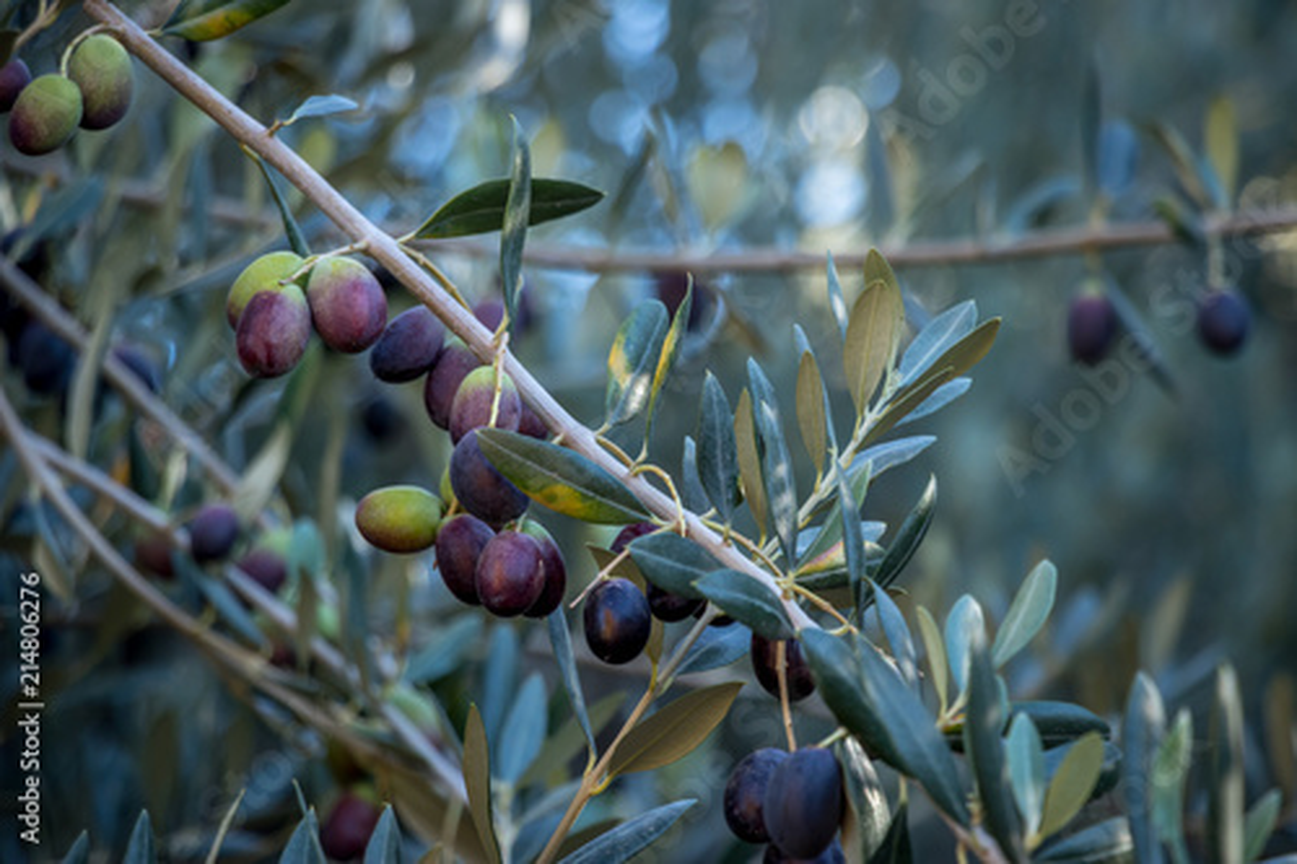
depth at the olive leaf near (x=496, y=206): 40.6 centimeters
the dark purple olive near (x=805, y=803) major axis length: 2.2 centimeters
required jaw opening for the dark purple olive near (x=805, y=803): 1.5 centimeters
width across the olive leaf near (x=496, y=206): 1.1 centimeters
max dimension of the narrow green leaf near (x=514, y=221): 4.3 centimeters
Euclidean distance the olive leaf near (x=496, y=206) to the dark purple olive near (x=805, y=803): 15.1 centimeters
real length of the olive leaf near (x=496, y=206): 4.2 centimeters
